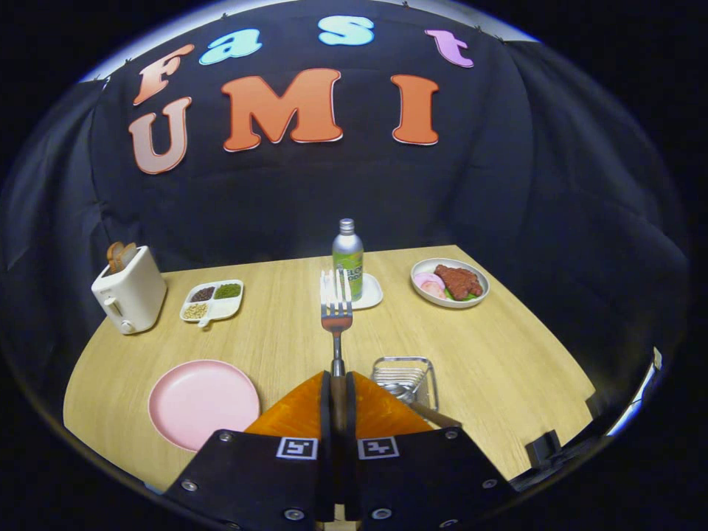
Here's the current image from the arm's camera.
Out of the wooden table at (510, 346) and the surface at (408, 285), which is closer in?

The wooden table at (510, 346).

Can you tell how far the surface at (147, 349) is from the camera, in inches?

14.0in.

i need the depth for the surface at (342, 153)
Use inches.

24.7in.

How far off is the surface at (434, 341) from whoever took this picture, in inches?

16.3in.

